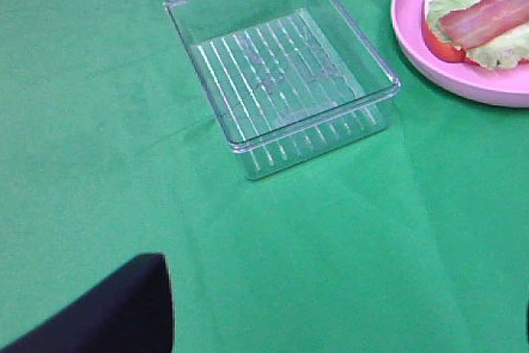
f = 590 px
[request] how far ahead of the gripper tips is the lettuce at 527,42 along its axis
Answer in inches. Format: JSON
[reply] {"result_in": 15.1}
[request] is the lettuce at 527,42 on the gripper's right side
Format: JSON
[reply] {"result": true}
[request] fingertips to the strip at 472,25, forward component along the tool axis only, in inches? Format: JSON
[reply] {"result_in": 15.6}
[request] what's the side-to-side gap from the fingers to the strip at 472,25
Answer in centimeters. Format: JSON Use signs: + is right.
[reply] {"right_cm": 11.0}
